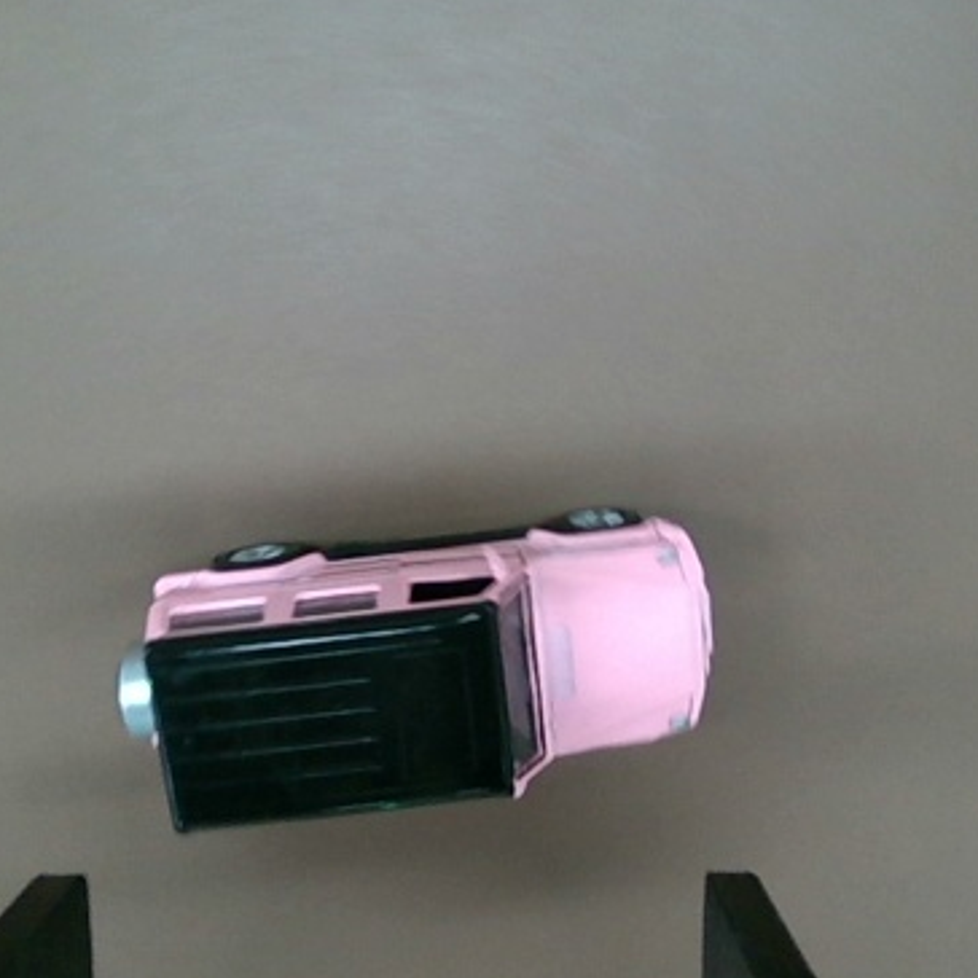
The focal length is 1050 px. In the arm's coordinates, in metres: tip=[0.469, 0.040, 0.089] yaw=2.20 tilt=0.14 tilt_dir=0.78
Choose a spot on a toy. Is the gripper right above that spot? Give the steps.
Toy: at (428, 678)
Where the gripper would land: (408, 765)
Offset right in the picture ≈ 0.005 m
Offset up in the picture ≈ 0.019 m
Picture right, in the arm's axes = (cos(yaw), sin(yaw)) = (cos(2.20), sin(2.20)) = (-0.589, 0.808)
Picture up, in the arm's axes = (-sin(yaw), cos(yaw)) = (-0.808, -0.589)
Move = offset right × picture right + offset up × picture up = 0.005 × (-0.589, 0.808) + 0.019 × (-0.808, -0.589) = (-0.018, -0.007) m
Target = tip + move = (0.469, 0.040) + (-0.018, -0.007) = (0.451, 0.033) m
Length of the move = √((-0.018)² + (-0.007)²) = 0.019 m
Lined up (within 0.02 m)? 0.019 < 0.02, so yes
